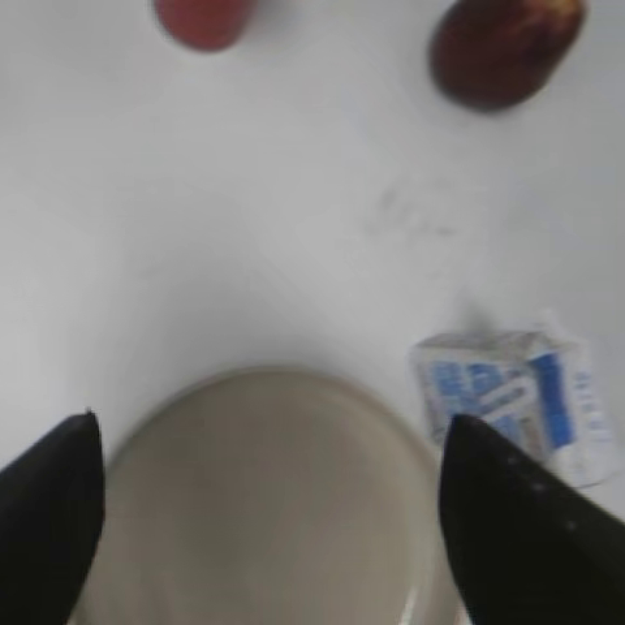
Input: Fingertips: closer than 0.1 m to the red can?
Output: No
